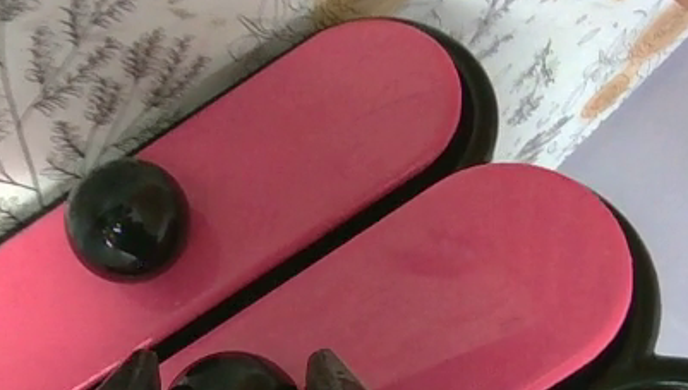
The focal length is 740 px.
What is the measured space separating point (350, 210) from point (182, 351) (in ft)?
0.17

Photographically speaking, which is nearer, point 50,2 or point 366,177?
point 50,2

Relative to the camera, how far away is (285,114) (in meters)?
0.20

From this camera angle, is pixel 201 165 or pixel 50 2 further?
pixel 201 165

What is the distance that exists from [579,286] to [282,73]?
0.09m

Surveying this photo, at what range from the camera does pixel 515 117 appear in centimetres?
35.0

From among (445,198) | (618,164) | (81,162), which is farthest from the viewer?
(618,164)

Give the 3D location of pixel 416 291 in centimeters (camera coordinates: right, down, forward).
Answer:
(1.6, 2.2, 17.1)

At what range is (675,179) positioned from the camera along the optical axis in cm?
41.2

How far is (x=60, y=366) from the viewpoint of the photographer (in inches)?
6.76

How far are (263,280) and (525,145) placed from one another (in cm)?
23.3

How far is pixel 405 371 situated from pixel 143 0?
0.10m

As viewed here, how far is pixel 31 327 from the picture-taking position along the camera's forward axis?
178 millimetres

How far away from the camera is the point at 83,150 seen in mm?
200

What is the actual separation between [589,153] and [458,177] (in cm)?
27.6

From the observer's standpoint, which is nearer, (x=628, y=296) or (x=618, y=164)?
(x=628, y=296)

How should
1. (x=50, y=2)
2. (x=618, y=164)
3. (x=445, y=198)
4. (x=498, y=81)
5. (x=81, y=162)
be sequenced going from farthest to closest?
(x=618, y=164) > (x=498, y=81) > (x=81, y=162) > (x=445, y=198) > (x=50, y=2)

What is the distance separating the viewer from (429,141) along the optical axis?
189 millimetres

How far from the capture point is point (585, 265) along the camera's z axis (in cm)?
16.8

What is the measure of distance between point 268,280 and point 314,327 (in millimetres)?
20

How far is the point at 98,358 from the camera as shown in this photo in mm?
172

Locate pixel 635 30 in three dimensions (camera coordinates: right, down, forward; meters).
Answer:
(0.125, -0.070, 0.352)

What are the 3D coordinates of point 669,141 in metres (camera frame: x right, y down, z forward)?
(0.165, -0.026, 0.413)
